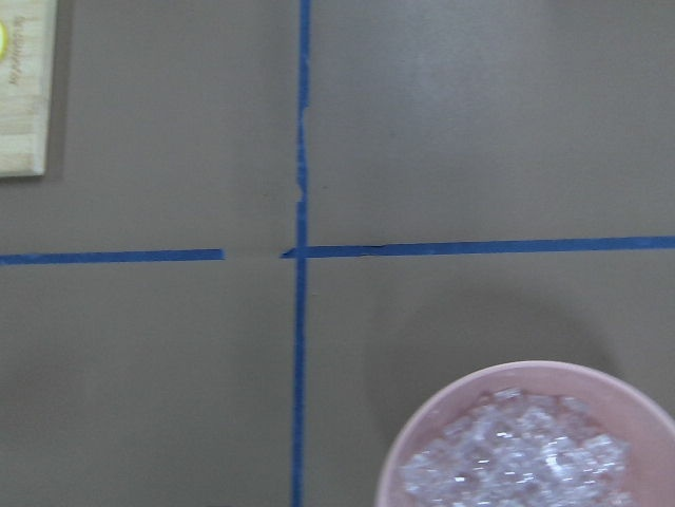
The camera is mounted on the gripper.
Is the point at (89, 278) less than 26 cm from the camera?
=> no
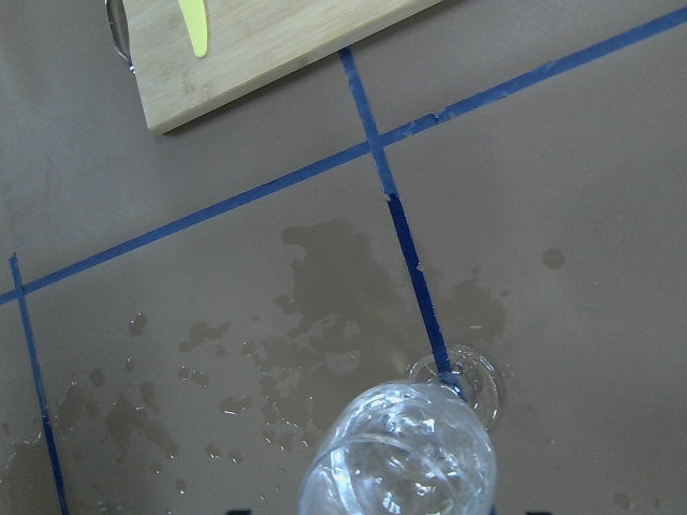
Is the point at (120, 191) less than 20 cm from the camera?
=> no
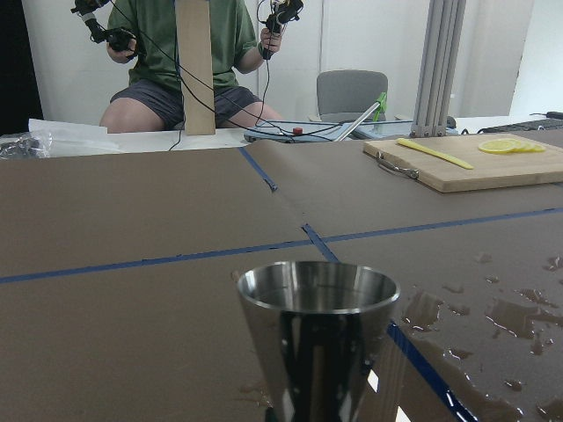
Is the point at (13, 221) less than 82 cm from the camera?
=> yes
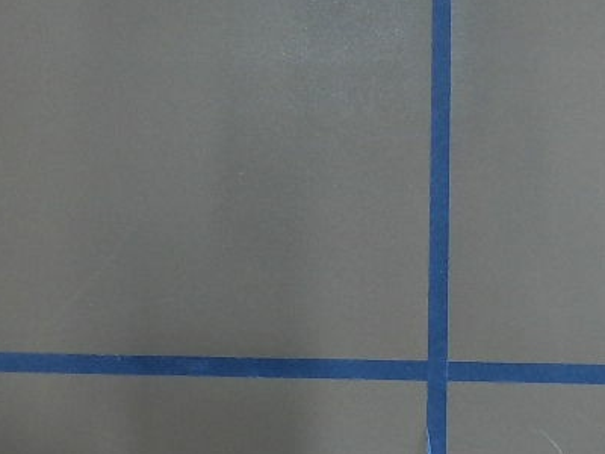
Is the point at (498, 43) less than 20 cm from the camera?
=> no
